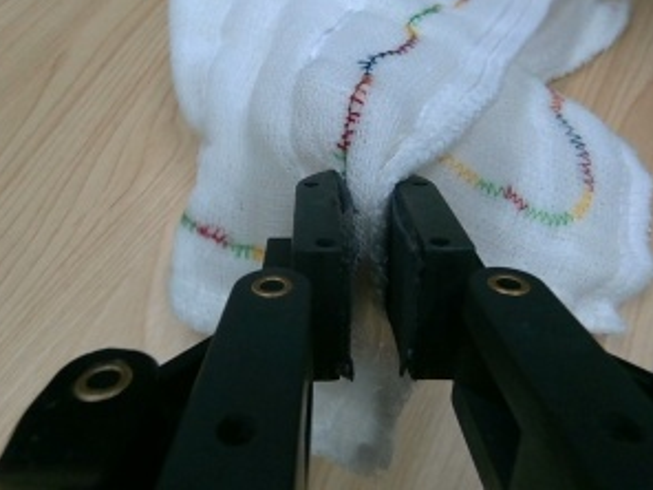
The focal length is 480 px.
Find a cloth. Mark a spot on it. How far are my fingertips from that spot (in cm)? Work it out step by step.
Where the fingertips would meet: at (350, 204), depth ≈ 10.8 cm
Cloth: at (369, 73), depth ≈ 11.3 cm
Forward = object depth − fingertip depth = 11.3 − 10.8 = 0.5 cm
Right of the fingertips ≈ 0.5 cm
Down from the fingertips ≈ -3.1 cm
Total distance = √(forward² + right² + down²) = √(0.5² + 0.5² + (-3.1)²) = 3.2 cm
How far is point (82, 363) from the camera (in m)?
0.063
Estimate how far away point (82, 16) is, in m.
0.225
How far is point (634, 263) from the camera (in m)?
0.128
